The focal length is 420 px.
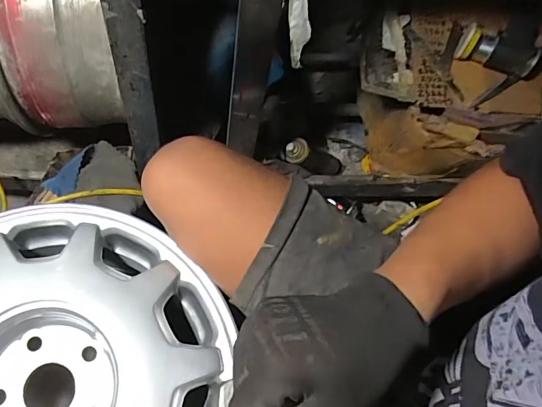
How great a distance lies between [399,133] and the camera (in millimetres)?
875

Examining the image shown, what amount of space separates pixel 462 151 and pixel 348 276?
444mm

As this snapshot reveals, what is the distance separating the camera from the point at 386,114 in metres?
0.894

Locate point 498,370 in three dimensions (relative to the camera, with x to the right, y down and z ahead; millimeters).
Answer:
(158, 121, 341)

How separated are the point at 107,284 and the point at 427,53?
2.017 ft

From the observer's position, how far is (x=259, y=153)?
848 mm

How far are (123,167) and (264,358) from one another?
1.973 ft

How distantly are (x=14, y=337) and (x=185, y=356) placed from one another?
0.671 ft

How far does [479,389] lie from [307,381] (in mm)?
168

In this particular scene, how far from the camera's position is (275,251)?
0.437 m

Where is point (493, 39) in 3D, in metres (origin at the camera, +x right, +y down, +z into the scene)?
(0.316, -0.239, 0.725)

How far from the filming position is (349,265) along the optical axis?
1.493ft

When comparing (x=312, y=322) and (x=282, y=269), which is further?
(x=282, y=269)

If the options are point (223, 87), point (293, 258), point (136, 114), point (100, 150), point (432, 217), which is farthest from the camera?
point (223, 87)

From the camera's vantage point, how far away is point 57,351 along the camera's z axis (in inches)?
17.76

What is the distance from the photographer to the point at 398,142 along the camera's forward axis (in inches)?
35.18

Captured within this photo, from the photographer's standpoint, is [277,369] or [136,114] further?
[136,114]

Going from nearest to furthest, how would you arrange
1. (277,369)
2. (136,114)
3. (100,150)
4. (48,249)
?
(277,369) < (48,249) < (136,114) < (100,150)

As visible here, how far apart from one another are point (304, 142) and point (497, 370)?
0.598m

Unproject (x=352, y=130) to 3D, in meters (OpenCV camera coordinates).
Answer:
(0.183, -0.173, 1.097)

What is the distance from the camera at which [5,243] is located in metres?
0.456

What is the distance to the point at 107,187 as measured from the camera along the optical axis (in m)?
0.726

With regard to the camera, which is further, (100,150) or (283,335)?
(100,150)
